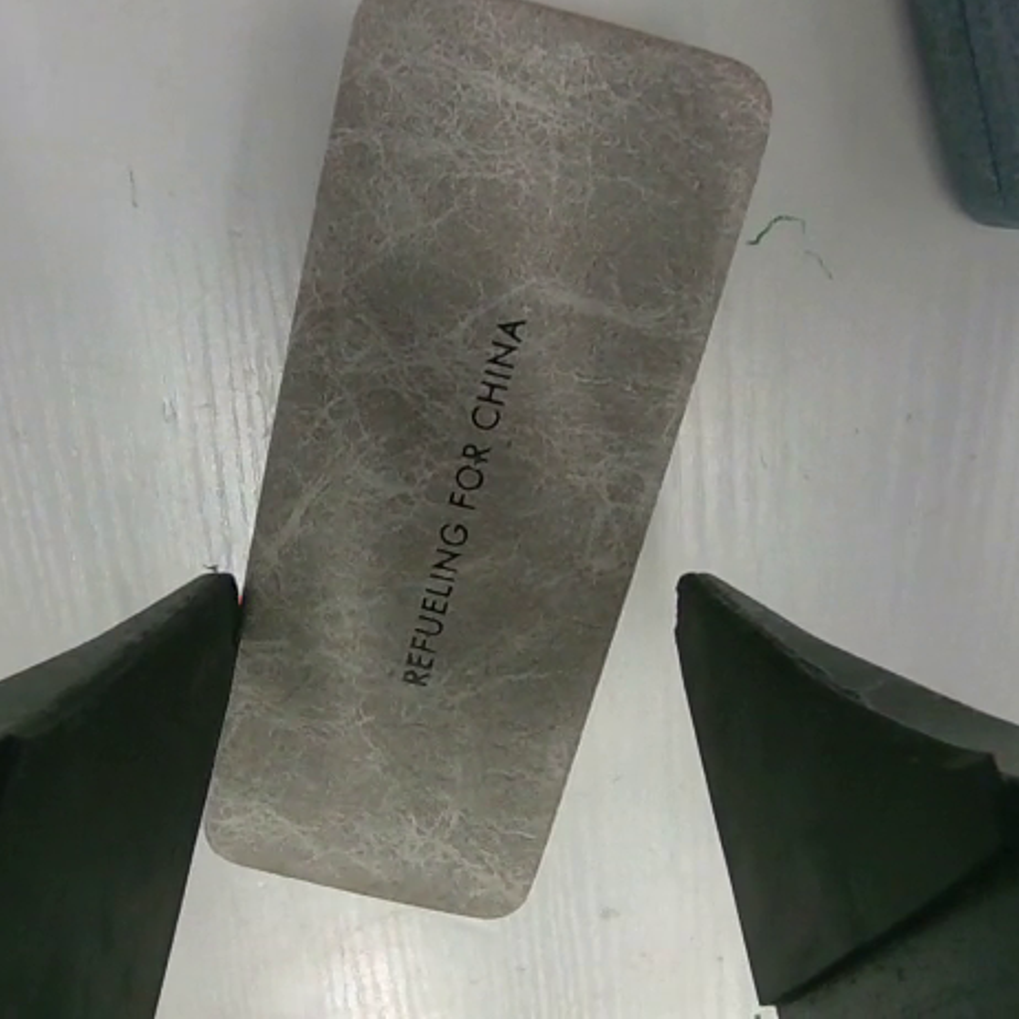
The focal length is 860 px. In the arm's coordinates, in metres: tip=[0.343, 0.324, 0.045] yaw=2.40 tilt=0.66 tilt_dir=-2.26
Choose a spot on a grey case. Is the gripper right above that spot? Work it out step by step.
Grey case: at (539, 179)
Going straight down, the gripper lands at: (457, 589)
Offset right in the picture ≈ 0.012 m
Offset up in the picture ≈ 0.067 m
Picture right, in the arm's axes = (cos(yaw), sin(yaw)) = (cos(2.40), sin(2.40)) = (-0.737, 0.675)
Picture up, in the arm's axes = (-sin(yaw), cos(yaw)) = (-0.675, -0.737)
Move = offset right × picture right + offset up × picture up = 0.012 × (-0.737, 0.675) + 0.067 × (-0.675, -0.737) = (-0.054, -0.041) m
Goal = tip + move = (0.343, 0.324) + (-0.054, -0.041) = (0.289, 0.283) m
Length of the move = √((-0.054)² + (-0.041)²) = 0.068 m
Lined up (within 0.02 m)? 0.068 ≥ 0.02, so no
